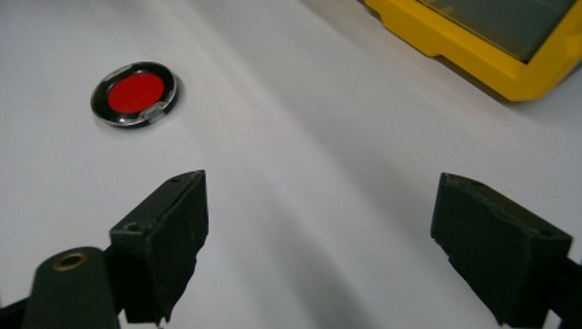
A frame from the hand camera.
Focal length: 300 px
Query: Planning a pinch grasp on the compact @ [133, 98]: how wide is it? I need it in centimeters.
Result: 6.1
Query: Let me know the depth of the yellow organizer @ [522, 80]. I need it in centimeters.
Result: 18.2
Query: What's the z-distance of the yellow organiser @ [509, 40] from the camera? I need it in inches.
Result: 7.4
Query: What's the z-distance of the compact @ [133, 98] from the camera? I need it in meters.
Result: 0.217
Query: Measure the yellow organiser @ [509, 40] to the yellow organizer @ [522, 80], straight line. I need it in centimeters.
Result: 2.8
